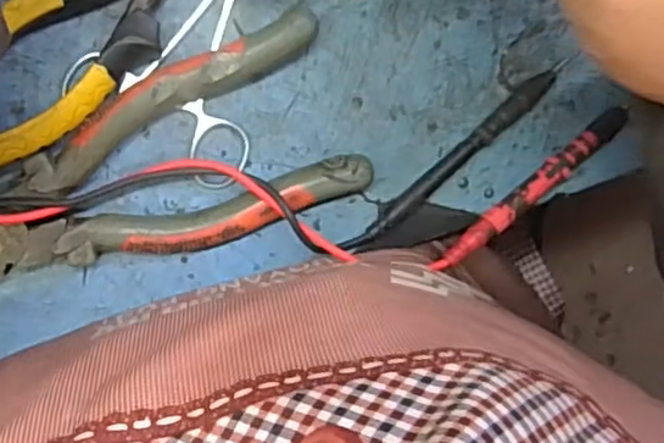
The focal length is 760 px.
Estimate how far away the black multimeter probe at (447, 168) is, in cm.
31.8
